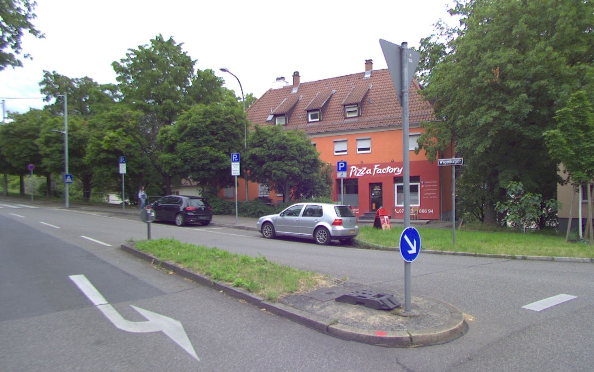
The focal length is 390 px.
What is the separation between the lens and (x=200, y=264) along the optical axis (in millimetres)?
7399

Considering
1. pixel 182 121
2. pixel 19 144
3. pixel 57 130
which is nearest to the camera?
pixel 182 121

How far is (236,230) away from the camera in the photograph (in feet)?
58.4

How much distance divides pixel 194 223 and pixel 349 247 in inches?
406

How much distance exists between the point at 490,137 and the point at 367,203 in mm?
10489

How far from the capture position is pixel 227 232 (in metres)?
16.1

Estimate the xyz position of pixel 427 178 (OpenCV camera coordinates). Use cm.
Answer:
(859, -48, 2570)

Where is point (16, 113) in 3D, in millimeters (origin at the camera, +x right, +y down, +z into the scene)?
(-22821, -5642, 32440)

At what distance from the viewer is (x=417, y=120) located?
25.9 meters

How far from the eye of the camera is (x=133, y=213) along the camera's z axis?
24.4 metres

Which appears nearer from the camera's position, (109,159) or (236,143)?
(236,143)

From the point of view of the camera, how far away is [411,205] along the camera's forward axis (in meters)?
26.2

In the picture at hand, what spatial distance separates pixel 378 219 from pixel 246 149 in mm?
10453

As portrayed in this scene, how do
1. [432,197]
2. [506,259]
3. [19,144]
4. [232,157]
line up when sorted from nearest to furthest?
[506,259] → [232,157] → [432,197] → [19,144]

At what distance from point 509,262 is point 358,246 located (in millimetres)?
4661

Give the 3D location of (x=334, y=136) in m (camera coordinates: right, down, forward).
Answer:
(2.75, -3.48, 29.01)

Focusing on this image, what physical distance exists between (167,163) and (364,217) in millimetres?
13409

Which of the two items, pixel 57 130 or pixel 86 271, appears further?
pixel 57 130

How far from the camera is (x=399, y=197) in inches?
1058

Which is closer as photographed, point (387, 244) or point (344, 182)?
point (387, 244)

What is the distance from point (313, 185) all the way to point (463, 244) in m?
14.4

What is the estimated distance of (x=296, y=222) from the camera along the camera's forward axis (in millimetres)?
14289

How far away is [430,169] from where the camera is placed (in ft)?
84.1
